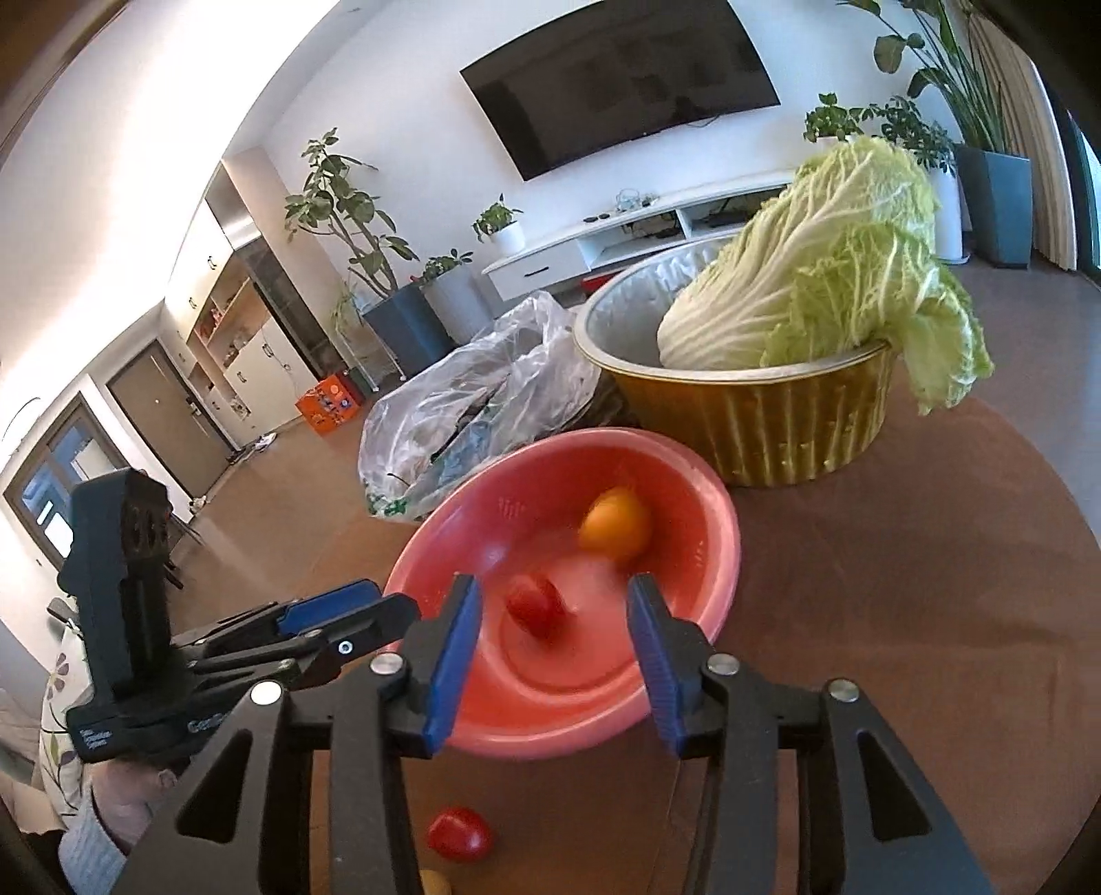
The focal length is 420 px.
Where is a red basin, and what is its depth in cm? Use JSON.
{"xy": [533, 697], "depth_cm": 20.1}
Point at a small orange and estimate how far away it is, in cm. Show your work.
Location: (617, 527)
Opposite edges: (604, 555), (634, 494)
Size in the image = √((634 - 604)² + (555 - 494)²) = 68 px
Actual size ≈ 3.8 cm
Distance from the camera = focal length × actual size / size in the image = 420 × 3.8 / 68 = 23.5 cm
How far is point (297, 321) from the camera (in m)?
2.647
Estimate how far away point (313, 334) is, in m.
2.707
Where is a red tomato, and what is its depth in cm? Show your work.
Location: (533, 601)
Opposite edges: (517, 622), (554, 585)
Size in the image = √((554 - 517)² + (622 - 585)²) = 52 px
Actual size ≈ 2.9 cm
Distance from the camera = focal length × actual size / size in the image = 420 × 2.9 / 52 = 23.4 cm
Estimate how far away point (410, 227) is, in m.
2.102
